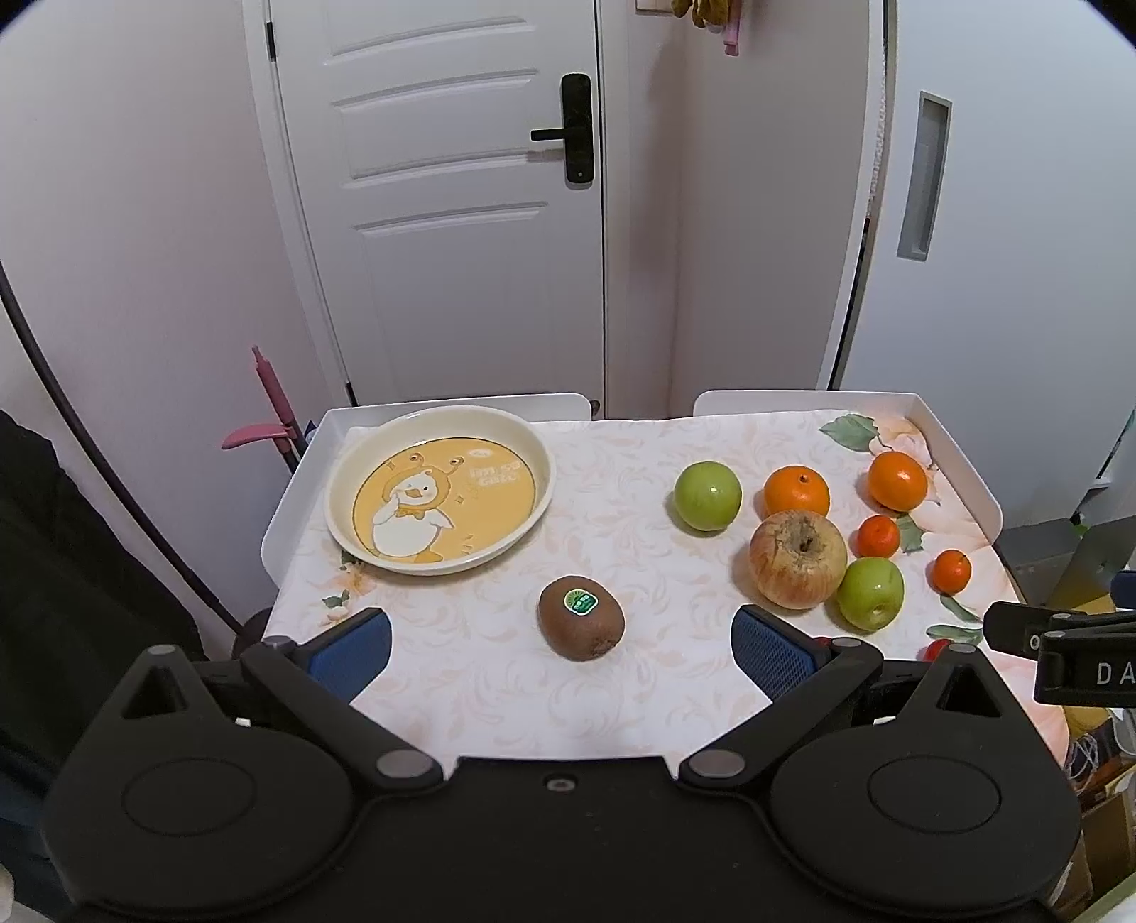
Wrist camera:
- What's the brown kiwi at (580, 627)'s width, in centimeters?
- 5.3 cm
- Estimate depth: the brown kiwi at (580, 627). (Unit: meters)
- 0.330 m
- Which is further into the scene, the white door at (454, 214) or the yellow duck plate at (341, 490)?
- the white door
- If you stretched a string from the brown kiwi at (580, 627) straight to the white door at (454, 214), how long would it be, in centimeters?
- 114.2 cm
